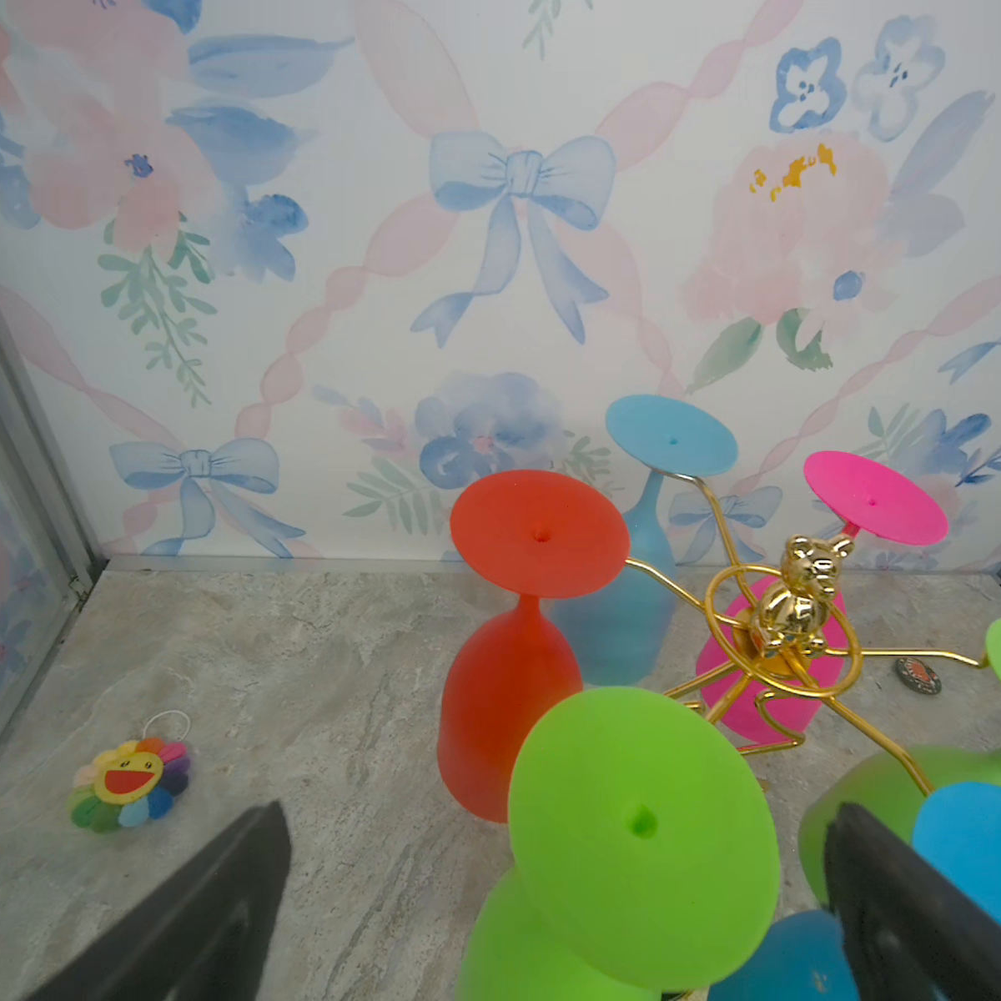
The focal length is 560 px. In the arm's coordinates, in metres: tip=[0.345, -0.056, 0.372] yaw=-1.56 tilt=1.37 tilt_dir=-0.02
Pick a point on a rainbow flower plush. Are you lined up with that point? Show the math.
Rainbow flower plush: pixel (131, 783)
Spot straight below the gripper: (507, 956)
Gap right in the image ~ -0.243 m
Gap up in the image ~ 0.163 m
Image right, in the arm's axes = (cos(yaw), sin(yaw)) = (cos(-1.56), sin(-1.56)) = (0.011, -1.000)
Image up, in the arm's axes = (-sin(yaw), cos(yaw)) = (1.000, 0.011)
Move = gap right * image right + gap up * image up = -0.243 * (0.011, -1.000) + 0.163 * (1.000, 0.011) = (0.160, 0.245) m
New position = tip + move = (0.345, -0.056) + (0.160, 0.245) = (0.505, 0.189) m
Distance to move = sqrt(0.160**2 + 0.245**2) = 0.293 m
Lined up (within 0.02 m)? 0.293 >= 0.02, so no
